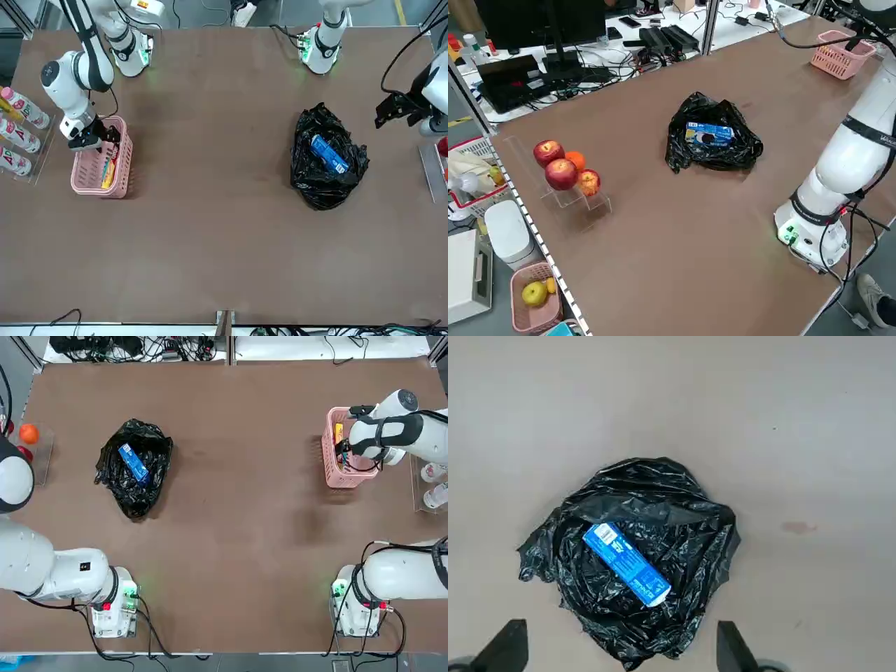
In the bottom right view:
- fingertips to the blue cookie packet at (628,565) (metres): 0.418
